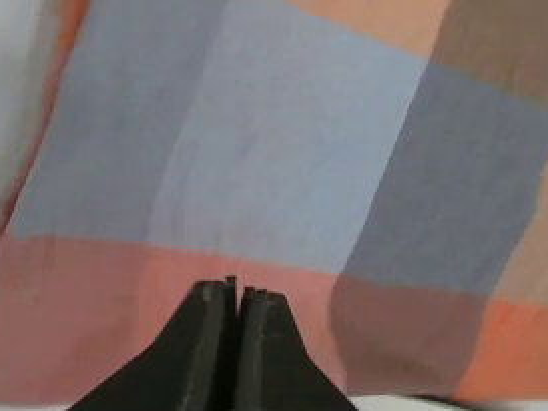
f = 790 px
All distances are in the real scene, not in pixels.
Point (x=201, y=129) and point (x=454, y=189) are 13.9 cm apart.
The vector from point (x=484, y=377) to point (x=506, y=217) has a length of 10.0 cm.
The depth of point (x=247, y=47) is 28.9 cm.
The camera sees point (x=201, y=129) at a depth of 29.3 cm.
